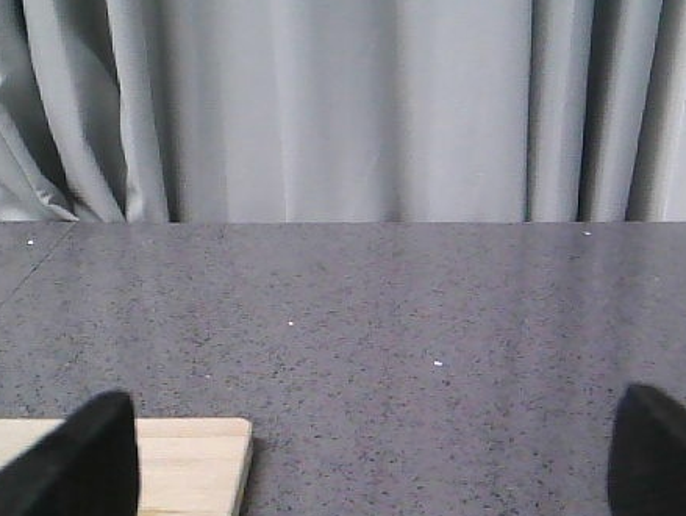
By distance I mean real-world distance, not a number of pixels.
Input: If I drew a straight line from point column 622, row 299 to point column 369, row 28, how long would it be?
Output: The distance is about 31.8 centimeters.
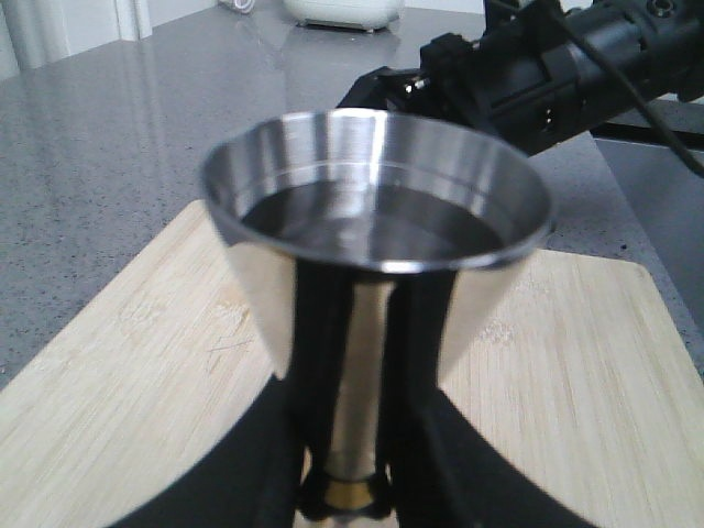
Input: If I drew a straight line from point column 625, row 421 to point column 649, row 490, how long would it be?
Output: The distance is about 3.0 centimeters.
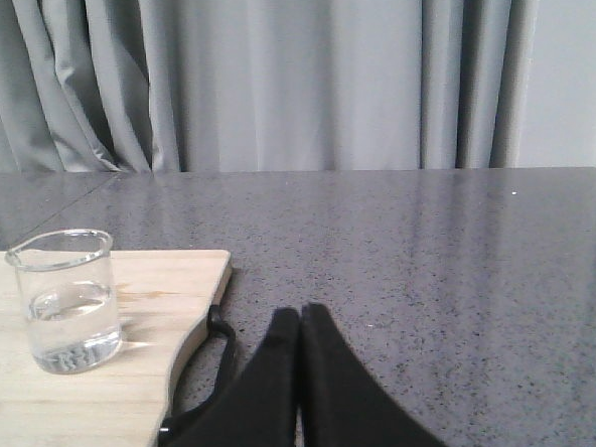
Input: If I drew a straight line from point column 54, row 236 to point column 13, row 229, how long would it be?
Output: The distance is about 28.4 centimeters.
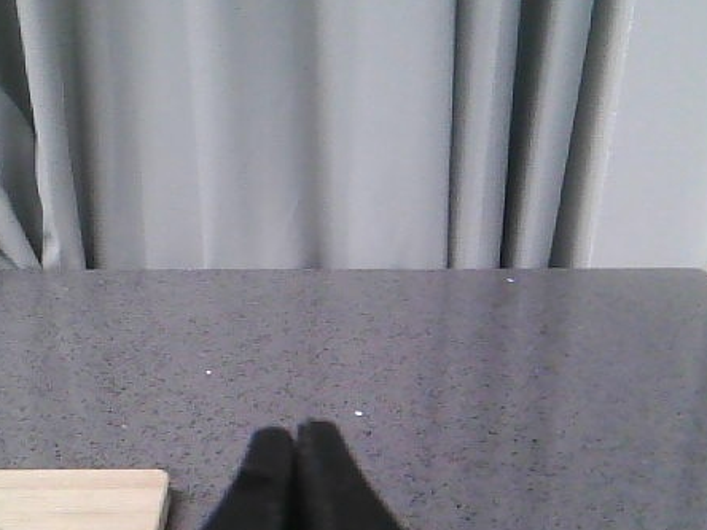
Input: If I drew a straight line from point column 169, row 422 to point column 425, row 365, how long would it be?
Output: The distance is about 19.4 centimeters.
